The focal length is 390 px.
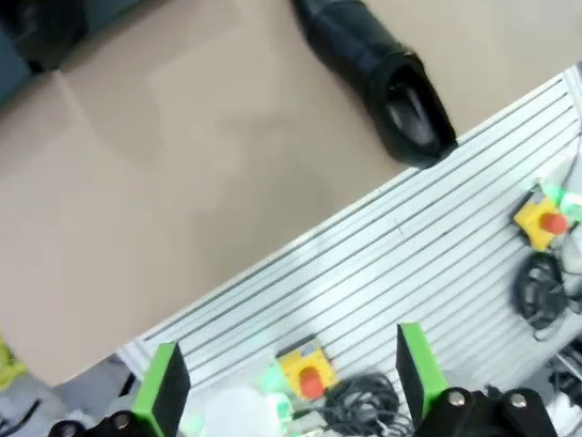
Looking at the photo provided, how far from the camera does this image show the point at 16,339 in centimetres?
44.9

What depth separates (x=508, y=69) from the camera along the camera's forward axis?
1.508 ft

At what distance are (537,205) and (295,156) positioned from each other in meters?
0.457

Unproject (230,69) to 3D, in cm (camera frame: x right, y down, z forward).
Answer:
(-7.0, -17.3, 42.5)

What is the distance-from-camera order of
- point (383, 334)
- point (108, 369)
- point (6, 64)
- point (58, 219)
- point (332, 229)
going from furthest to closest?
point (108, 369) → point (383, 334) → point (332, 229) → point (58, 219) → point (6, 64)

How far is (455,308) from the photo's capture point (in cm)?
66.9

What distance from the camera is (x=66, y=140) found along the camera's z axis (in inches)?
16.32

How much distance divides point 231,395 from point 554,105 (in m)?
0.819

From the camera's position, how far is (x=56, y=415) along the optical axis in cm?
144.5

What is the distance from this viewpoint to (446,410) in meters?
0.087

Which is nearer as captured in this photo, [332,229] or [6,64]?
[6,64]

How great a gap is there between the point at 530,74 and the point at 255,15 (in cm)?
39.4

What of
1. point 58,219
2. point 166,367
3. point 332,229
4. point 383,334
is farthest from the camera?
point 383,334

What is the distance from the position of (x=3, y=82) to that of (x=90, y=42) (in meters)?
0.119

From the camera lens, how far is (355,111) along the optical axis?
17.66 inches

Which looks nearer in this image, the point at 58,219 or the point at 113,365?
the point at 58,219

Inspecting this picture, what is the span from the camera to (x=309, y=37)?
0.411m

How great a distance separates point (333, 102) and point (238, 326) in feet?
1.295

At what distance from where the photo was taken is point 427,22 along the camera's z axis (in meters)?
0.438

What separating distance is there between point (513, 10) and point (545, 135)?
0.929ft

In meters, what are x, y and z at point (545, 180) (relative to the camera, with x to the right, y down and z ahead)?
(0.492, -0.079, 0.636)

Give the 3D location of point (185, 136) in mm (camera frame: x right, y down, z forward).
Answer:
(-122, -96, 432)

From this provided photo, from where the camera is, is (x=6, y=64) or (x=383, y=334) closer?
(x=6, y=64)
